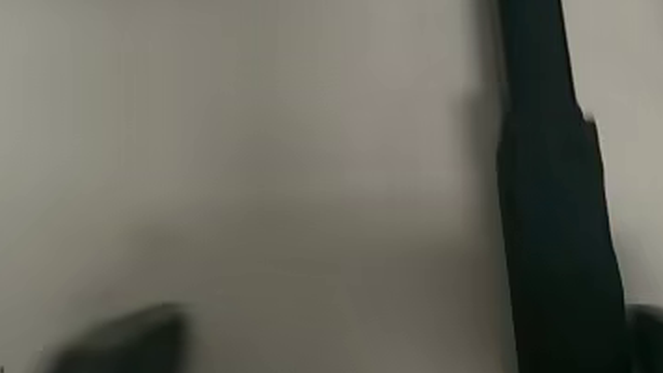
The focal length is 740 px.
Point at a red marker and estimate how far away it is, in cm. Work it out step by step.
Location: (561, 265)
Edge pixels: (505, 249), (610, 238)
Apparent size = sqrt((610 - 505)^2 + (249 - 238)^2) = 106 px
Physical size: about 1.4 cm
Depth = focal length * physical size / apparent size = 740 * 1.4 / 106 = 9.8 cm
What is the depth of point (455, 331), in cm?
10.3
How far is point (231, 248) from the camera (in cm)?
10.4
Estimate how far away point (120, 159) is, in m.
0.10
